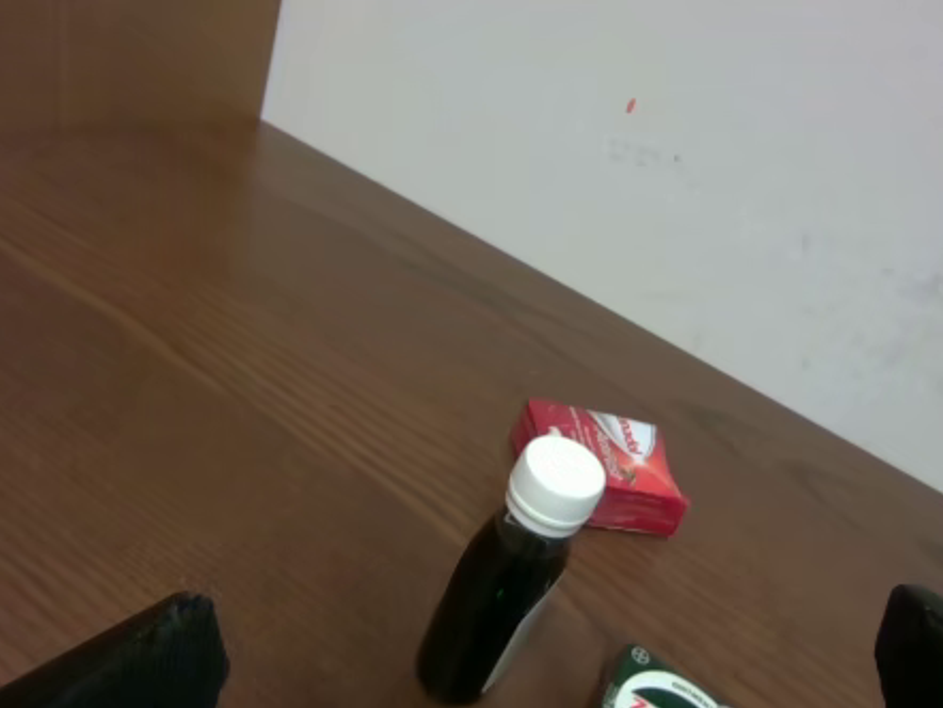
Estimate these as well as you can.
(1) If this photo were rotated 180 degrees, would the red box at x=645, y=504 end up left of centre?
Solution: yes
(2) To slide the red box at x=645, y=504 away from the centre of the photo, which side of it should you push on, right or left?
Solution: left
